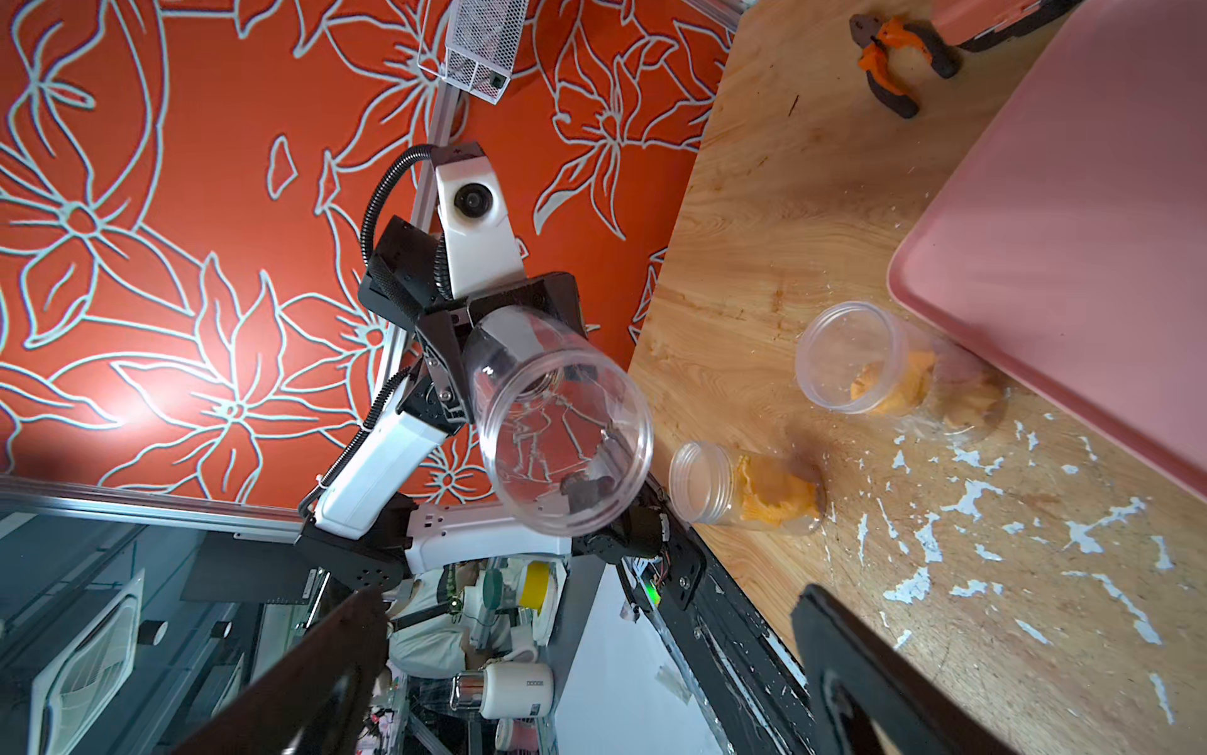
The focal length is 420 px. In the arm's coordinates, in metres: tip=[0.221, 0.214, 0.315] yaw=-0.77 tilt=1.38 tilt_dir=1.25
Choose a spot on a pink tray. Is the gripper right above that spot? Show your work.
Pink tray: at (1050, 260)
Going straight down, the gripper lands at: (1193, 660)
Error right in the picture ≈ 0.052 m (measured parallel to the ground, though from here the point appears left of the landing spot)
Error up in the picture ≈ 0.197 m
Picture right, in the arm's axes = (cos(yaw), sin(yaw)) = (cos(-0.77), sin(-0.77)) = (0.718, -0.696)
Picture up, in the arm's axes = (-sin(yaw), cos(yaw)) = (0.696, 0.718)
Move = error right · picture right + error up · picture up = 0.052 · (0.718, -0.696) + 0.197 · (0.696, 0.718) = (0.174, 0.105) m
Goal = tip + move = (0.221, 0.214) + (0.174, 0.105) = (0.395, 0.319) m
Distance to move = √(0.174² + 0.105²) = 0.203 m
Lined up (within 0.02 m)? 0.203 ≥ 0.02, so no
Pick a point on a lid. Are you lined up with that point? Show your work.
Lid: at (701, 473)
Going straight down, the gripper lands at: (1193, 660)
Error right in the picture ≈ -0.167 m
Error up in the picture ≈ 0.125 m
Picture right, in the arm's axes = (cos(yaw), sin(yaw)) = (cos(-0.77), sin(-0.77)) = (0.718, -0.696)
Picture up, in the arm's axes = (-sin(yaw), cos(yaw)) = (0.696, 0.718)
Move = error right · picture right + error up · picture up = -0.167 · (0.718, -0.696) + 0.125 · (0.696, 0.718) = (-0.033, 0.206) m
Goal = tip + move = (0.221, 0.214) + (-0.033, 0.206) = (0.188, 0.420) m
Distance to move = √((-0.033)² + 0.206²) = 0.209 m
Lined up (within 0.02 m)? 0.209 ≥ 0.02, so no
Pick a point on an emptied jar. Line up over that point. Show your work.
Emptied jar: at (735, 489)
Going straight down, the gripper lands at: (1193, 660)
Error right in the picture ≈ -0.162 m
Error up in the picture ≈ 0.115 m
Picture right, in the arm's axes = (cos(yaw), sin(yaw)) = (cos(-0.77), sin(-0.77)) = (0.718, -0.696)
Picture up, in the arm's axes = (-sin(yaw), cos(yaw)) = (0.696, 0.718)
Move = error right · picture right + error up · picture up = -0.162 · (0.718, -0.696) + 0.115 · (0.696, 0.718) = (-0.036, 0.195) m
Goal = tip + move = (0.221, 0.214) + (-0.036, 0.195) = (0.185, 0.409) m
Distance to move = √((-0.036)² + 0.195²) = 0.198 m
Lined up to begin with (within 0.02 m)? 0.198 ≥ 0.02, so no
